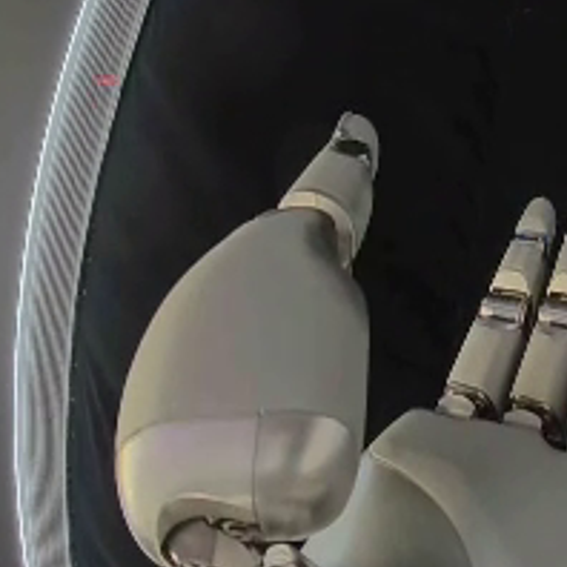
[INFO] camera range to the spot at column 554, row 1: 43.7 cm
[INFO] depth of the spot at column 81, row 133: 118.7 cm
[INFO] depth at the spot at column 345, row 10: 69.8 cm
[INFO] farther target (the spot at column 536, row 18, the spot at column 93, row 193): The spot at column 93, row 193
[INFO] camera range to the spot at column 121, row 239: 121.7 cm
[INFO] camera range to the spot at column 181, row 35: 104.7 cm
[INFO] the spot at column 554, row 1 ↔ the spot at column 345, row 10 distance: 41.2 cm
